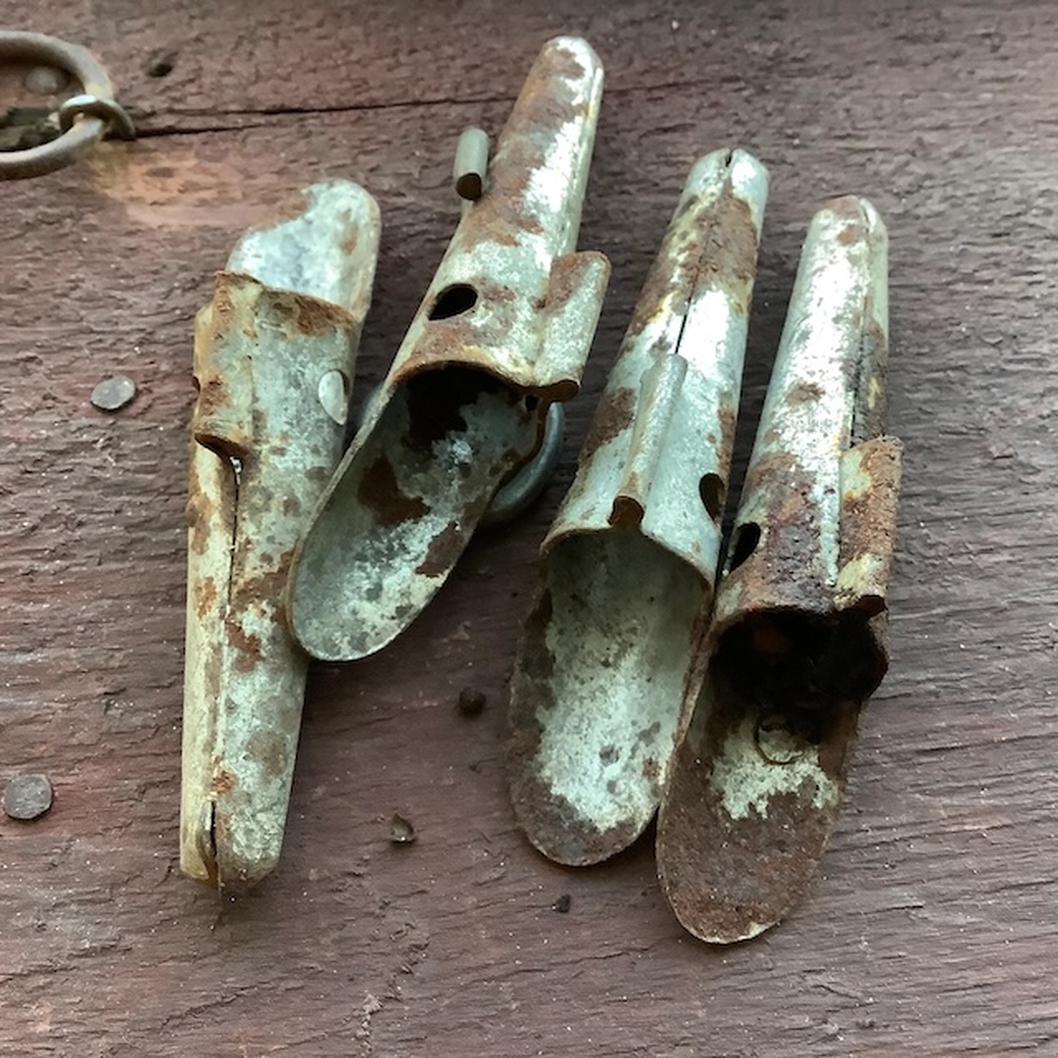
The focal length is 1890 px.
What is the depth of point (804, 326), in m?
0.262
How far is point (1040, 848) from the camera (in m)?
0.237
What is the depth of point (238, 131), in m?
0.310
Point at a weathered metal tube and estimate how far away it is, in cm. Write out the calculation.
Pixel: (791, 607)
Opposite edges: (724, 938), (863, 204)
Span in the image = √((863 − 724)² + (938 − 204)²) = 747 px
Real span ≈ 9.3 cm
Distance from the camera = focal length × real span / span in the image = 1890 × 9.3 / 747 = 23.5 cm
